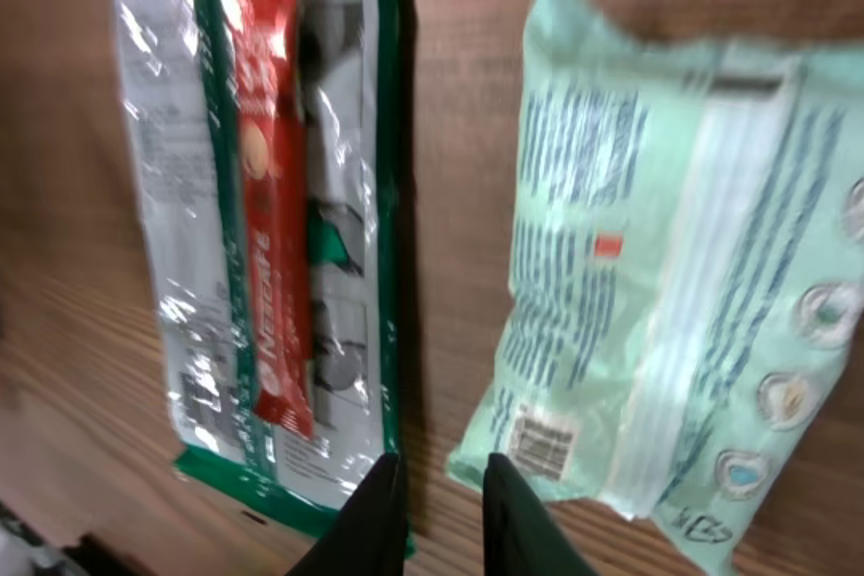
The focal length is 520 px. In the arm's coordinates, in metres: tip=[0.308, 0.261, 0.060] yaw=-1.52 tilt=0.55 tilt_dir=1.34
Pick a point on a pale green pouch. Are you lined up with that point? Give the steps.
Pale green pouch: pixel (735, 162)
Going straight down, the gripper lands at: (524, 392)
Error right in the image ≈ 0.038 m
Error up in the image ≈ 0.055 m
Image right, in the arm's axes = (cos(yaw), sin(yaw)) = (cos(-1.52), sin(-1.52)) = (0.051, -0.999)
Image up, in the arm's axes = (-sin(yaw), cos(yaw)) = (0.999, 0.051)
Move = error right · image right + error up · image up = 0.038 · (0.051, -0.999) + 0.055 · (0.999, 0.051) = (0.057, -0.035) m
Target = tip + move = (0.308, 0.261) + (0.057, -0.035) = (0.365, 0.226) m
Length of the move = √(0.057² + (-0.035)²) = 0.067 m
Lined up (within 0.02 m)? 0.067 ≥ 0.02, so no
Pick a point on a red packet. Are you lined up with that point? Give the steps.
Red packet: pixel (263, 23)
Going straight down, the gripper lands at: (524, 392)
Error right in the image ≈ -0.090 m
Error up in the image ≈ 0.092 m
Image right, in the arm's axes = (cos(yaw), sin(yaw)) = (cos(-1.52), sin(-1.52)) = (0.051, -0.999)
Image up, in the arm's axes = (-sin(yaw), cos(yaw)) = (0.999, 0.051)
Move = error right · image right + error up · image up = -0.090 · (0.051, -0.999) + 0.092 · (0.999, 0.051) = (0.087, 0.095) m
Target = tip + move = (0.308, 0.261) + (0.087, 0.095) = (0.395, 0.356) m
Length of the move = √(0.087² + 0.095²) = 0.129 m
Lined up (within 0.02 m)? 0.129 ≥ 0.02, so no
